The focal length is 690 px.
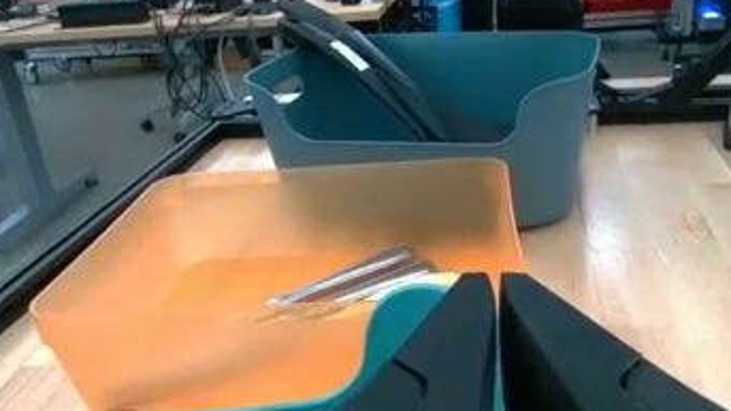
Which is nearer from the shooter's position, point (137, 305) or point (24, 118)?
point (137, 305)

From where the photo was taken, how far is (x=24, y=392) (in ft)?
1.40

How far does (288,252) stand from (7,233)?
9.113 ft

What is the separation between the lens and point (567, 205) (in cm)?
54.3

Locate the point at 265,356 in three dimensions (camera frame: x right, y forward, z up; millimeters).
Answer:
(-52, 378, -81)

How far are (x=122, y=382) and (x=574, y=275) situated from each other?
0.955 ft

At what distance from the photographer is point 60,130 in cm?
407.2

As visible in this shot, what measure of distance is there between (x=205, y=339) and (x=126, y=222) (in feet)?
0.45

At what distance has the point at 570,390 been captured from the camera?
6.7cm

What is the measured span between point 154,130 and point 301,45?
341.8 centimetres

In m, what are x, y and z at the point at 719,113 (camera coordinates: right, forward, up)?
(0.384, 0.711, 0.099)

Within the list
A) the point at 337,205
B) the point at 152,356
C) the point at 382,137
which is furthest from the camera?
the point at 382,137

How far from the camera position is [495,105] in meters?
0.67

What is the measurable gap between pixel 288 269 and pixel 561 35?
1.078 feet

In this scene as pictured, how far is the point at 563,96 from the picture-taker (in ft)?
1.63

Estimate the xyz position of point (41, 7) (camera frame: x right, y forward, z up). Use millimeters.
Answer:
(-1224, 2730, 757)

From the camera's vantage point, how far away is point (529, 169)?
510mm

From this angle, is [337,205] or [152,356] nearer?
[152,356]

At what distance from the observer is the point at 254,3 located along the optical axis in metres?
2.50

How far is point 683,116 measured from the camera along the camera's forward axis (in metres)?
0.73

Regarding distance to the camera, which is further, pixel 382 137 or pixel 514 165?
pixel 382 137

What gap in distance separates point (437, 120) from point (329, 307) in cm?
29.7

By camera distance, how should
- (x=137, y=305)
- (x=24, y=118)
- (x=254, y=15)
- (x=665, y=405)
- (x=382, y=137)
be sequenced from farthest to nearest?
(x=24, y=118) > (x=254, y=15) > (x=382, y=137) > (x=137, y=305) > (x=665, y=405)
